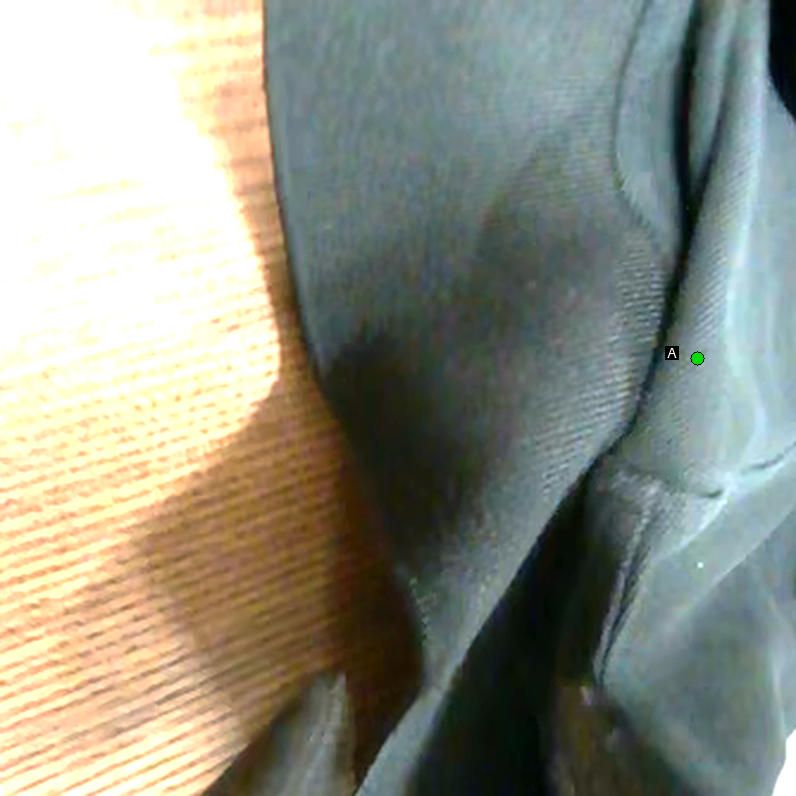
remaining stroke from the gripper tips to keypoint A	0.05 meters
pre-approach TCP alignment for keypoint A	right by 0.04 meters / up by 0.03 meters
